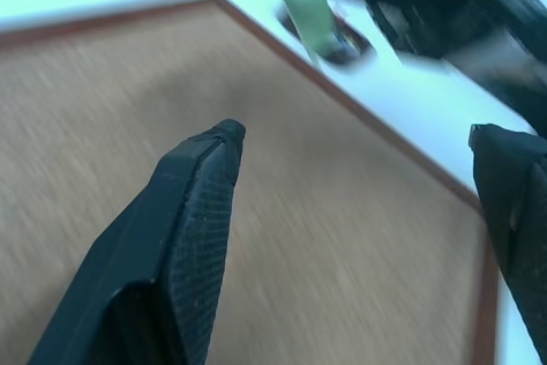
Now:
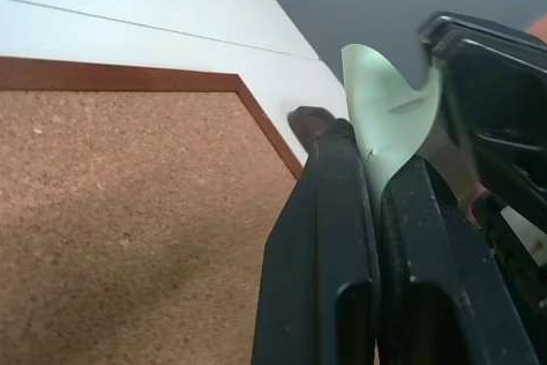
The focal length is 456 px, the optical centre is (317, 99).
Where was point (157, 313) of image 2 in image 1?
hidden
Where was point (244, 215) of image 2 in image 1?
[251, 105]
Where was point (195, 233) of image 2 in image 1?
hidden
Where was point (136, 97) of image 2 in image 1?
[119, 31]
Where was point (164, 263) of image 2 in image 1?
hidden
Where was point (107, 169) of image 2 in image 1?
[111, 95]
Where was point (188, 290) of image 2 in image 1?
hidden
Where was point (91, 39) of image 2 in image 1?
out of view
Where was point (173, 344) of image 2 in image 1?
hidden
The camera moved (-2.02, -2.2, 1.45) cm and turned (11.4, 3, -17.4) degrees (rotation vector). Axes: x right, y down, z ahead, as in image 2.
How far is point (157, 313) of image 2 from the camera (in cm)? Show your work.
Match in image 1: hidden, so can't triangulate
Depth by eye ~ 16.9 cm
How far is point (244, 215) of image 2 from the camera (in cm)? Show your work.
Match in image 1: (251, 105)
Lens distortion: small
With the camera's turn undone = (251, 105) rotated by (-11.4, -3, 17.4) degrees = (213, 172)
Parallax in y = 172 - 215 = -43 px
Pixels from centre = 172 - 99 = 73 px
Depth = (focal length * move down - pixels from centre * move ahead) / parallax = (456 * (-2.2) - 73 * 1.45) / (-43) = (-1003.2 - 105.85) / (-43) = -1109.05 / (-43) = 25.8 cm
